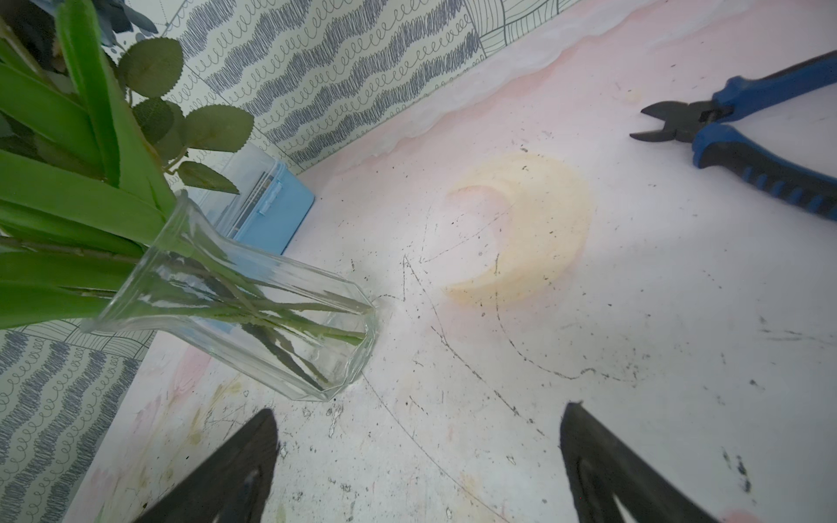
Give the horizontal offset in the image from the fingertips to the vase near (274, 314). Report lengths in centimetres. left by 10.9 centimetres
Tool tip moves 5.1 centimetres along its heading. Still short of the vase afterwards? Write 1 for yes and 0 for no. 1
